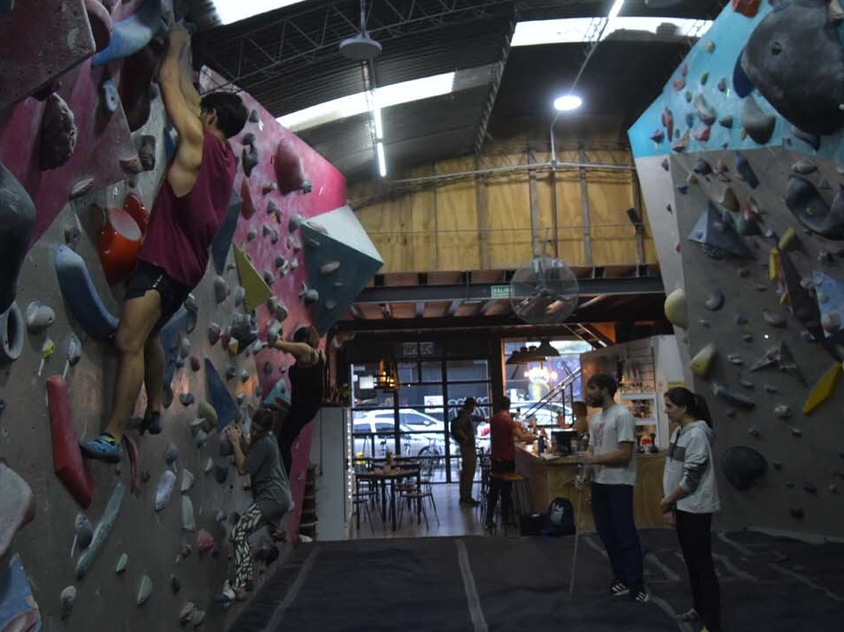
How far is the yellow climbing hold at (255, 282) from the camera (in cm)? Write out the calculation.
Endpoints: (238, 246), (254, 309)
Physical size ≈ 32.2 cm
Apparent size = √((254 - 238)² + (309 - 246)²) = 65 px
Focal length ≈ 790 px
Distance from the camera = focal length × physical size / apparent size = 790 × 32.2 / 65 = 391.4 cm
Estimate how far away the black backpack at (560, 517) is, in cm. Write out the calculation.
Endpoints: (560, 497), (560, 536)
Physical size ≈ 31.5 cm
Apparent size = 536 - 497 = 39 px
Distance from the camera = focal length × physical size / apparent size = 790 × 31.5 / 39 = 638.1 cm
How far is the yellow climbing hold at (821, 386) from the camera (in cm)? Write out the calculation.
Endpoints: (841, 363), (805, 414)
Physical size ≈ 42.3 cm
Apparent size = √((841 - 805)² + (414 - 363)²) = 62 px
Distance from the camera = focal length × physical size / apparent size = 790 × 42.3 / 62 = 539.0 cm
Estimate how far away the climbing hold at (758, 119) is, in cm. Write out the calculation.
Endpoints: (755, 97), (755, 143)
Physical size ≈ 24.9 cm
Apparent size = 143 - 97 = 46 px
Distance from the camera = focal length × physical size / apparent size = 790 × 24.9 / 46 = 427.6 cm
